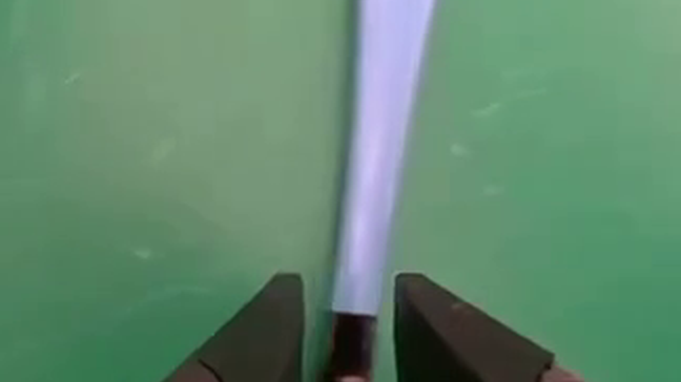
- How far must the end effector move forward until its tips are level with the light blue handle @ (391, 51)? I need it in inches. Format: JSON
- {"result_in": 1.8}
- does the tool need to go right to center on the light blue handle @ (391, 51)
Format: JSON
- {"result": true}
